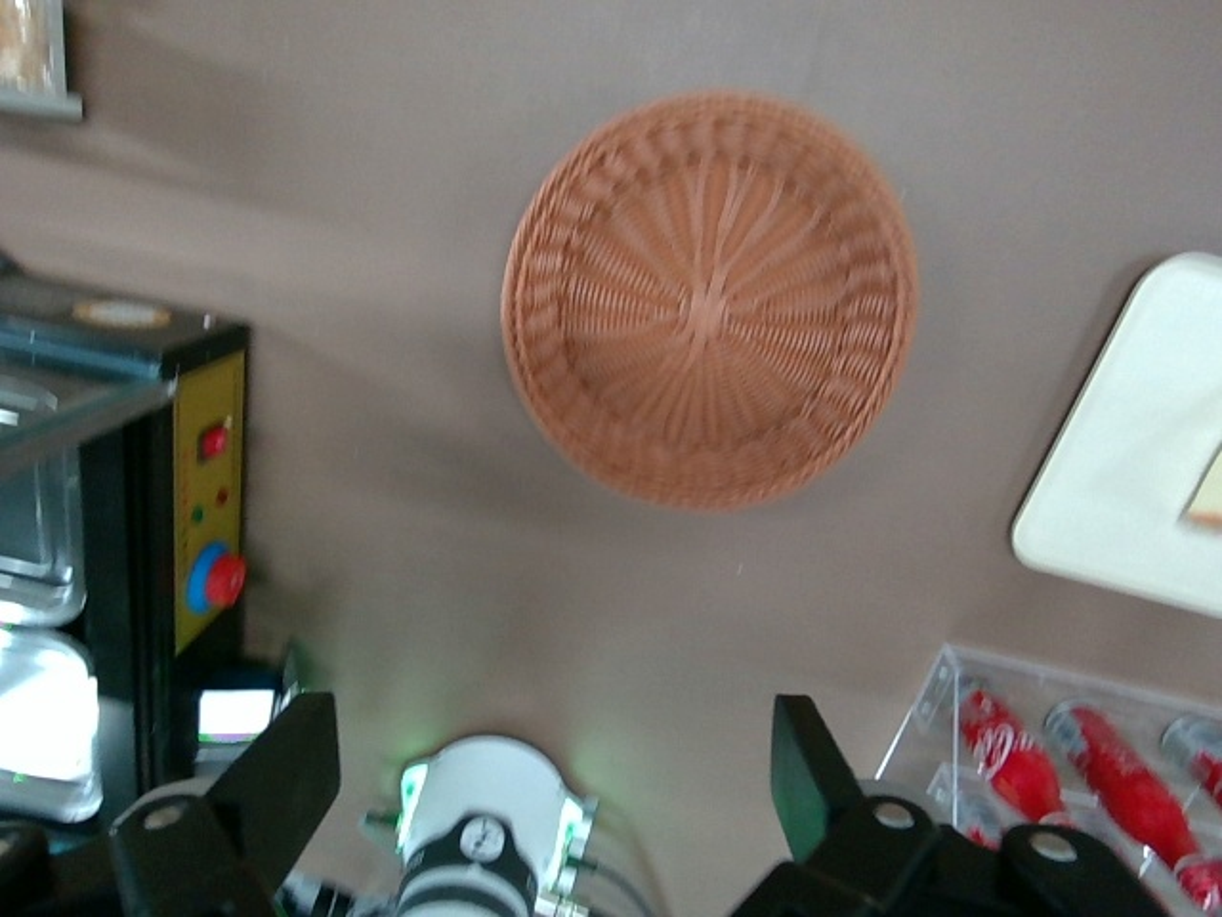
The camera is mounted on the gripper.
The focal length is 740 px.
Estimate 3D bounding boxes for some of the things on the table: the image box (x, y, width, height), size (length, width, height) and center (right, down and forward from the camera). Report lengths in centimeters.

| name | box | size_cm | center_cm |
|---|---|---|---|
| round wicker basket | [502, 92, 414, 418] | [28.3, 28.2, 5.5] | [7.0, -11.0, 55.3] |

